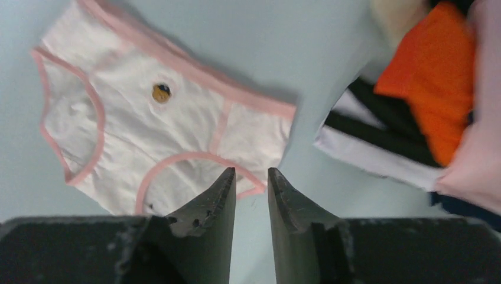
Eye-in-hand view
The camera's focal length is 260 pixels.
Query: Would the pale pink garment located at <470, 180> be right of centre in a horizontally flipped copy of this image? Answer in JSON.
Result: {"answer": "no"}
Query: Which way, left or right, should the robot turn its wrist to bring the cloth located at <152, 122> to the middle of the picture? Answer in JSON.
Result: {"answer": "left"}
